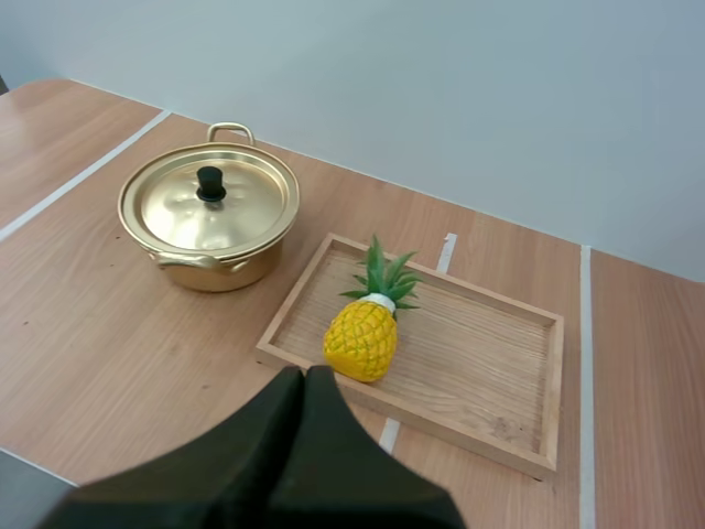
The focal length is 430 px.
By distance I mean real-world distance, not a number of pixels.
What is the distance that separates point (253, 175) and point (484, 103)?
259 millimetres

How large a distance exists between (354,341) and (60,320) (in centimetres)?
27.7

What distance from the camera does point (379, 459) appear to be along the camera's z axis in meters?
0.068

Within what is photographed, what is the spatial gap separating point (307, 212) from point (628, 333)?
38.3 centimetres

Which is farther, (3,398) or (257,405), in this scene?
(3,398)

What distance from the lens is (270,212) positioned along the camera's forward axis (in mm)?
414

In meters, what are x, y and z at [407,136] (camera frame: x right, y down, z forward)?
(0.062, -0.161, 0.524)

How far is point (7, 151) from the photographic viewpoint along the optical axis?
536 millimetres

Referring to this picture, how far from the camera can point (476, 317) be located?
435 millimetres

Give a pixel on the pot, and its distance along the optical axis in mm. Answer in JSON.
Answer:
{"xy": [217, 272], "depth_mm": 371}

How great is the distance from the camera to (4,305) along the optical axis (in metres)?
0.396

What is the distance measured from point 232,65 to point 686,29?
0.473m

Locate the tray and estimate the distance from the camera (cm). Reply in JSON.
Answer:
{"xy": [474, 353], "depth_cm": 40.9}

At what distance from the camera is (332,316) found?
41.8 cm

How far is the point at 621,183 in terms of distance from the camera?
0.469 m

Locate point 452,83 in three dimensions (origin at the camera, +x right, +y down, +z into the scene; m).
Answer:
(0.104, -0.199, 0.460)

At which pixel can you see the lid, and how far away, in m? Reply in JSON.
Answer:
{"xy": [251, 201], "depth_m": 0.417}

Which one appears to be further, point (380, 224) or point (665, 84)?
point (380, 224)

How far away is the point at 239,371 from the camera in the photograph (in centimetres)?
37.9

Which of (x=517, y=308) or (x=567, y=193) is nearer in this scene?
(x=517, y=308)

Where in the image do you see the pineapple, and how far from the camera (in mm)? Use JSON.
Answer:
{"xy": [362, 336], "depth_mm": 341}
